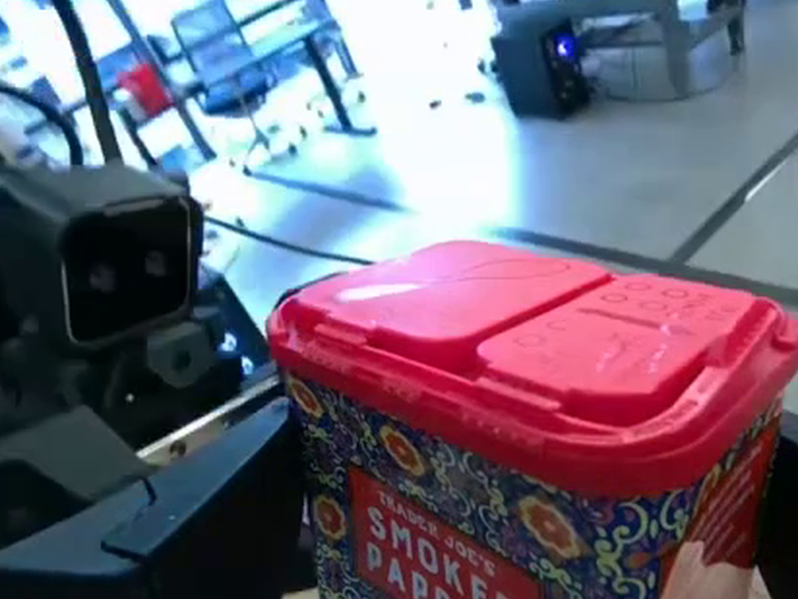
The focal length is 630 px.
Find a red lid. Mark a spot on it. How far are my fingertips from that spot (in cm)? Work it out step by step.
Where the fingertips would meet: at (527, 428), depth ~ 10.9 cm
Red lid: at (595, 375), depth ~ 6.9 cm
Ahead = object depth - fingertip depth = 6.9 - 10.9 = -4.0 cm
Right of the fingertips ~ 0.3 cm
Down from the fingertips ~ -1.3 cm
Distance = sqrt(ahead**2 + right**2 + down**2) = sqrt((-4.0)**2 + 0.3**2 + (-1.3)**2) = 4.2 cm
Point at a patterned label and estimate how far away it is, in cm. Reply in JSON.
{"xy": [440, 572], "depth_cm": 8.4}
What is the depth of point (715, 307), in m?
0.08
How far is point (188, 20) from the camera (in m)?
4.50
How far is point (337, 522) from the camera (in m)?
0.10
